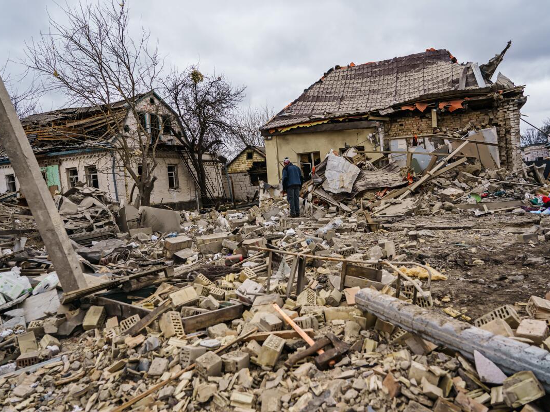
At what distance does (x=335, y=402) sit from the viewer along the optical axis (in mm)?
2351

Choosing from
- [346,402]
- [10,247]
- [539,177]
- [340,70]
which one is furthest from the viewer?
[340,70]

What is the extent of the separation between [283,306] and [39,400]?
238 centimetres

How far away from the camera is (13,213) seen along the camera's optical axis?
1113 centimetres

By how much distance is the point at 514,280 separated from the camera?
4.43 metres

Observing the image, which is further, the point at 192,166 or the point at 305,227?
the point at 192,166

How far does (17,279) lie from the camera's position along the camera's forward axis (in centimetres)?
547

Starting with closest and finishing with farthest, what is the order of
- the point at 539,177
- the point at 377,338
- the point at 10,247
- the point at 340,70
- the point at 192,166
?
the point at 377,338
the point at 10,247
the point at 539,177
the point at 340,70
the point at 192,166

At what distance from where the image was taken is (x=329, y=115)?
15749mm

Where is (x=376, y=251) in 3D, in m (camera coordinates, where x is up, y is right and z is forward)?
(-0.73, 1.63, 5.84)

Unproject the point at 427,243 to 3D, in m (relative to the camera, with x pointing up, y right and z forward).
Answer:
(-0.72, 2.90, 6.92)

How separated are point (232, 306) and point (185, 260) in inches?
135

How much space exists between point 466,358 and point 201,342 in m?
2.17

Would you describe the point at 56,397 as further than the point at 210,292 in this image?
No

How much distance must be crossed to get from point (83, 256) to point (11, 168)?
19.1 meters

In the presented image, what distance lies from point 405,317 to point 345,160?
9.98m

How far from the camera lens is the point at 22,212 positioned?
11579 millimetres

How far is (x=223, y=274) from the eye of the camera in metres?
5.51

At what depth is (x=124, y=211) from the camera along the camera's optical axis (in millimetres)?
11169

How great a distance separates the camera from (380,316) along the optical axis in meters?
3.09

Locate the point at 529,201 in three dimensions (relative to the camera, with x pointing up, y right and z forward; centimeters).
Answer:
(12, 684, 979)

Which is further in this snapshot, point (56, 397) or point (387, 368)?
point (56, 397)

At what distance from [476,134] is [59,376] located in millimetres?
14179
